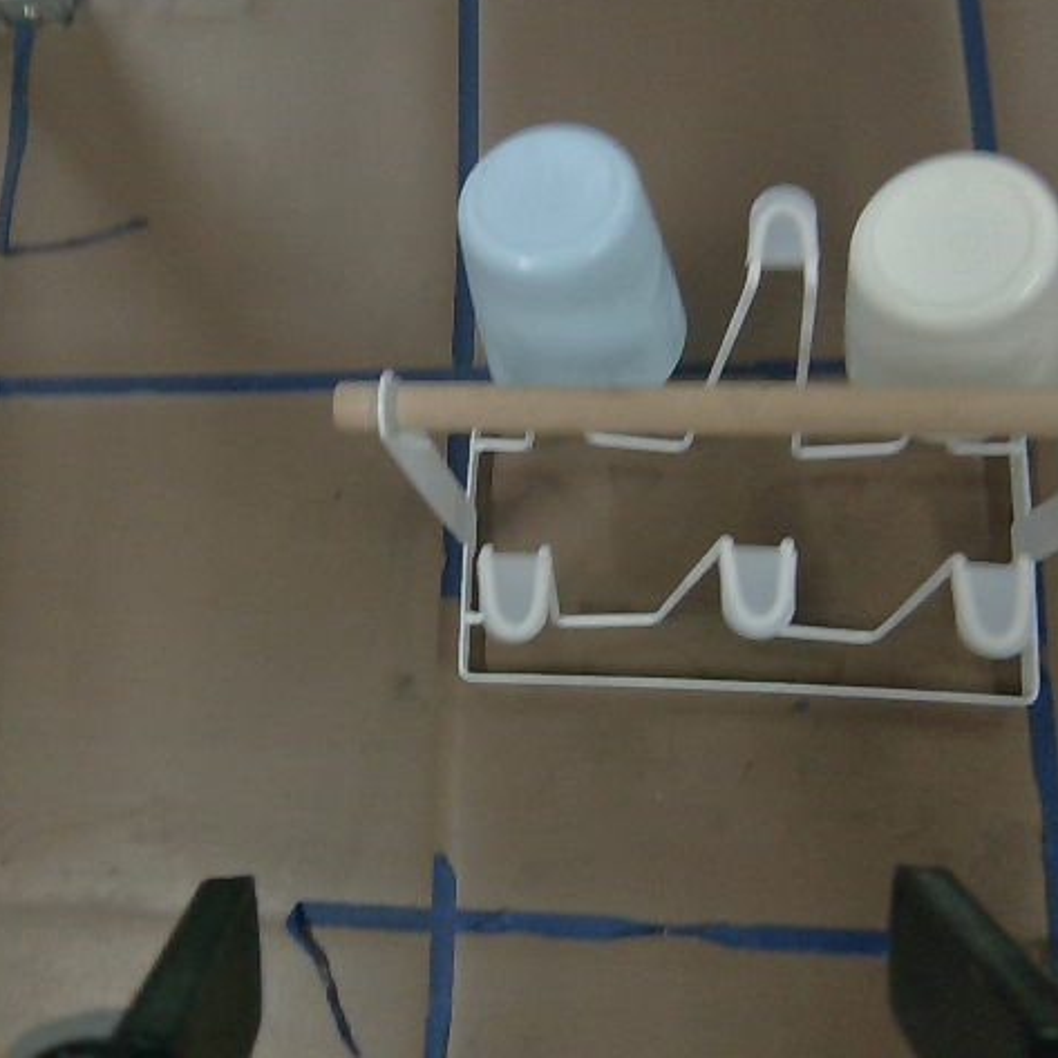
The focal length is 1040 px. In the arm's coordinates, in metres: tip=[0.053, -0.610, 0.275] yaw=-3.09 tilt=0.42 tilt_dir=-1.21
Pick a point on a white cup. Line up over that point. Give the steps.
White cup: pixel (958, 262)
Going straight down, the gripper lands at: (621, 854)
Gap right in the picture ≈ 0.111 m
Gap up in the picture ≈ 0.168 m
Picture right, in the arm's axes = (cos(yaw), sin(yaw)) = (cos(-3.09), sin(-3.09)) = (-0.999, -0.052)
Picture up, in the arm's axes = (-sin(yaw), cos(yaw)) = (0.052, -0.999)
Move = gap right × picture right + gap up × picture up = 0.111 × (-0.999, -0.052) + 0.168 × (0.052, -0.999) = (-0.102, -0.174) m
Target = tip + move = (0.053, -0.610) + (-0.102, -0.174) = (-0.049, -0.784) m
Length of the move = √((-0.102)² + (-0.174)²) = 0.202 m
Lined up already (within 0.02 m)? 0.202 ≥ 0.02, so no
